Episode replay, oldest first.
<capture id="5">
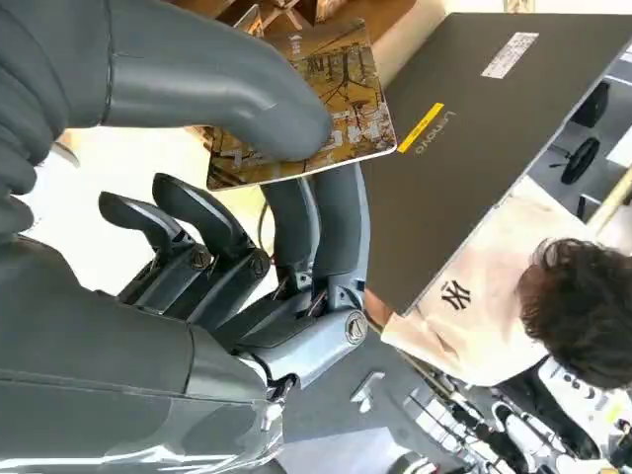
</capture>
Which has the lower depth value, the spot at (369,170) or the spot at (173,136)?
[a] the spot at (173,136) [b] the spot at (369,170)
a
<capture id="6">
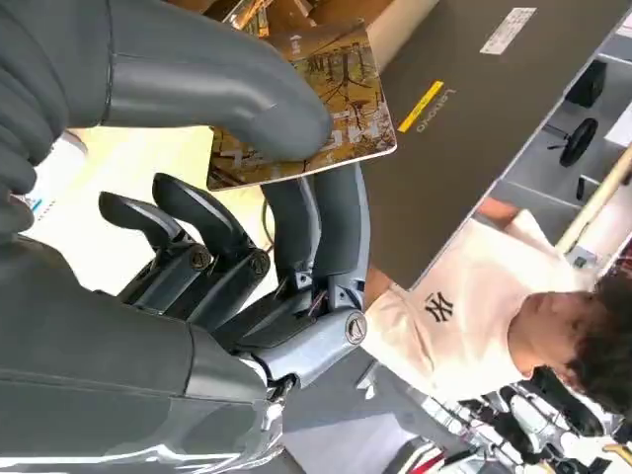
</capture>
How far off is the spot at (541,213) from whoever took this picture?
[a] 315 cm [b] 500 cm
a
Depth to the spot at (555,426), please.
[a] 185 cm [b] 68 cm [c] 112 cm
a
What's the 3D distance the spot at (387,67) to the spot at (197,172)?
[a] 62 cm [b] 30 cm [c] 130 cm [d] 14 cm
b
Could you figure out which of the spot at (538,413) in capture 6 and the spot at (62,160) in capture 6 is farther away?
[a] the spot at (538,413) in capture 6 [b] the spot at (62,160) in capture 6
a
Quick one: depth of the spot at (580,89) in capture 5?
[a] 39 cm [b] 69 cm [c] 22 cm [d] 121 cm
a
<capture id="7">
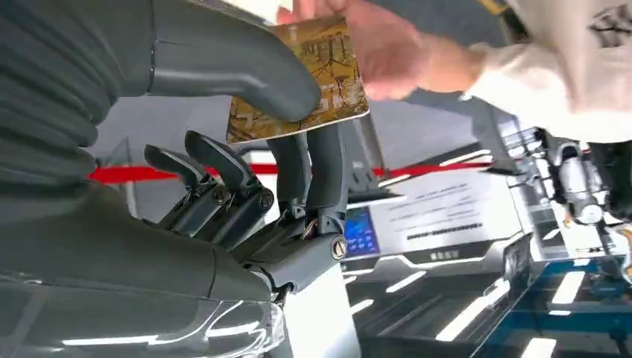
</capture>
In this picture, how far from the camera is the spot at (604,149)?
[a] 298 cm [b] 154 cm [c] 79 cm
b
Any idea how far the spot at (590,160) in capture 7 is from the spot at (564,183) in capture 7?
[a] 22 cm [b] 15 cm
b
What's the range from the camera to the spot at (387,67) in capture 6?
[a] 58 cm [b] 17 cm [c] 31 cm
a
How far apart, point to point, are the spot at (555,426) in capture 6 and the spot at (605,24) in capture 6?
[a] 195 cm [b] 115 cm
a
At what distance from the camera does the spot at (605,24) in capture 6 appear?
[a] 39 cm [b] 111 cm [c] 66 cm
a
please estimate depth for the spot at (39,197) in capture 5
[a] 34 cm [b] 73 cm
a
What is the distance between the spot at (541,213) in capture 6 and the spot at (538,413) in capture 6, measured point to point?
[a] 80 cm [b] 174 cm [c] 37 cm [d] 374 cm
b
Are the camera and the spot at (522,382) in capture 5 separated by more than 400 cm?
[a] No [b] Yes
a
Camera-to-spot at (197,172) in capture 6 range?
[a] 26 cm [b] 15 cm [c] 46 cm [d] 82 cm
c
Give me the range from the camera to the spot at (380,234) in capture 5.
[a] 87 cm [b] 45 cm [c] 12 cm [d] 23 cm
b
